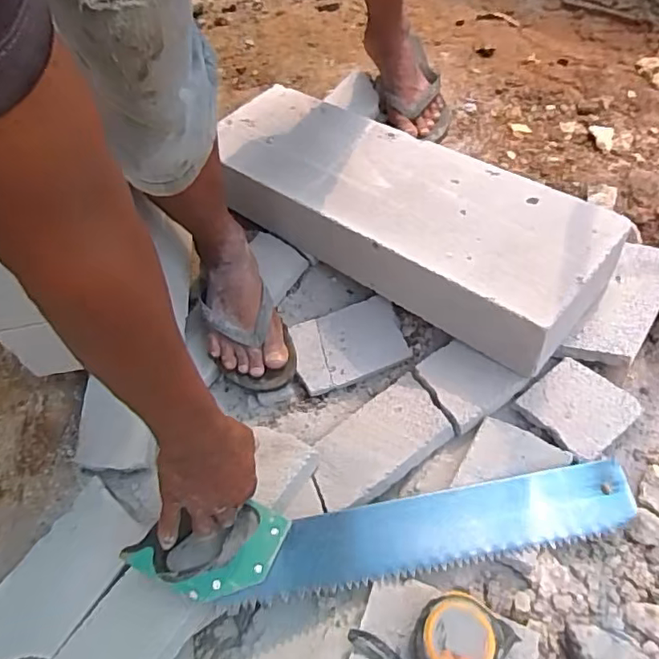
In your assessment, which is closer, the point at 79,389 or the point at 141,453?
the point at 141,453

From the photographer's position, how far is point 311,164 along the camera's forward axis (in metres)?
0.79

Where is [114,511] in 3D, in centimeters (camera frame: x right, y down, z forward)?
(-26.1, 22.0, 68.2)

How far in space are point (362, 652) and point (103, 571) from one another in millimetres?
307

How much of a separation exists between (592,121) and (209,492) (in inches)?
36.21

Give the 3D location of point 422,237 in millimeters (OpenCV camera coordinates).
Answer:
(114, -114, 680)

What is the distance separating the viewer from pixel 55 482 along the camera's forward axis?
0.72 metres

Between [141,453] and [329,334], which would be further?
[329,334]

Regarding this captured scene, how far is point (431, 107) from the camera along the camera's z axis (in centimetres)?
97.1

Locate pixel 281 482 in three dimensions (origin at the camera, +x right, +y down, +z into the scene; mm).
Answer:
(-55, 173, 642)

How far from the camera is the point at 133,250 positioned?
0.32 metres

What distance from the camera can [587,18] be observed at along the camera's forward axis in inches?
50.72

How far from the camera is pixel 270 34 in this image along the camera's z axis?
124.8cm

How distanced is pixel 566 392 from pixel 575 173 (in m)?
0.42

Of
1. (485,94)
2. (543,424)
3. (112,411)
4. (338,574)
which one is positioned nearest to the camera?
(338,574)

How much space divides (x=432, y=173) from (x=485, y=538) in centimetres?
46.2

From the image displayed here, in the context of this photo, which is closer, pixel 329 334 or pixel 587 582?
pixel 587 582

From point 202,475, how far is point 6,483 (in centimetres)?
39.2

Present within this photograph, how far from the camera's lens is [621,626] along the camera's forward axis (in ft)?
1.88

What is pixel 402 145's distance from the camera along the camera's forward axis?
797 millimetres

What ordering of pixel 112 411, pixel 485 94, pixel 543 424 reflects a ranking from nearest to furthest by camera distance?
pixel 543 424
pixel 112 411
pixel 485 94

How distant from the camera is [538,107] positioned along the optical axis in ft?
3.36

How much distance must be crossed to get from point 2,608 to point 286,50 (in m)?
1.12
